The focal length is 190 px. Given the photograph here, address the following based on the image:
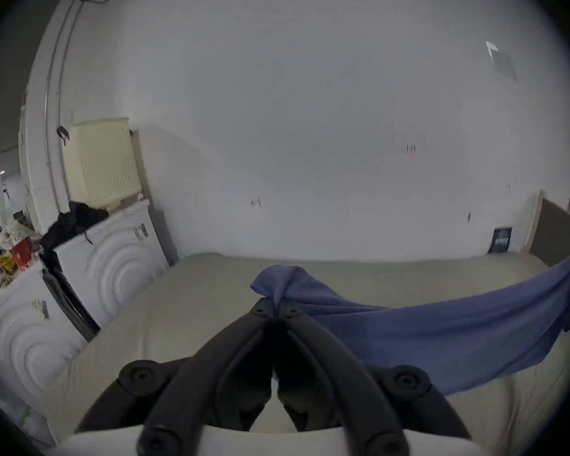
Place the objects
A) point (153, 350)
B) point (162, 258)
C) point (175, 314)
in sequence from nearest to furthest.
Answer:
1. point (153, 350)
2. point (175, 314)
3. point (162, 258)

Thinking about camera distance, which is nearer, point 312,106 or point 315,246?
point 312,106

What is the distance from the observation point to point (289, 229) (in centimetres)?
83.0

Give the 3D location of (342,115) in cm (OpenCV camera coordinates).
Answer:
(21.1, -40.4, 58.9)

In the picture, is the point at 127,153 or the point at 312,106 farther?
the point at 127,153

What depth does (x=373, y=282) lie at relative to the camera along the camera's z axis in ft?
2.086

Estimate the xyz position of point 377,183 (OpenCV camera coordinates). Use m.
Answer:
(0.351, -0.167, 0.658)

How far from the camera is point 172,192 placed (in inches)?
36.08

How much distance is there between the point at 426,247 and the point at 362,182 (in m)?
0.429

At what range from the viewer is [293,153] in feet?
2.269

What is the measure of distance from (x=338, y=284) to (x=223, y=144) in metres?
0.734

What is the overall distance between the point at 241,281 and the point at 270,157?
510 mm

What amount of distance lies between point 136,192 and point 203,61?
0.758 metres

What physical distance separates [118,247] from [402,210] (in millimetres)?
1250

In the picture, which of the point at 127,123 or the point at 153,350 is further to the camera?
the point at 127,123

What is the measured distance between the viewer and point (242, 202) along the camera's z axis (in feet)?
2.739

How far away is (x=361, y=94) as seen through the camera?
1.761ft

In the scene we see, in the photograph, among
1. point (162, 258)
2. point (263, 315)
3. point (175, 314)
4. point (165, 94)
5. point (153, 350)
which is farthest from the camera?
point (162, 258)

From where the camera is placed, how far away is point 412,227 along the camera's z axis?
0.686 metres

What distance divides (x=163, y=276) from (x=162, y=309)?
24.0 cm

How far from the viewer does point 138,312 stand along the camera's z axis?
54.8 cm

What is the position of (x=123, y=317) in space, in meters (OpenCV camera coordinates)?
(-0.626, 0.360, 0.514)

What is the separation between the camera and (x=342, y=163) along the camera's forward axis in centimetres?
66.3
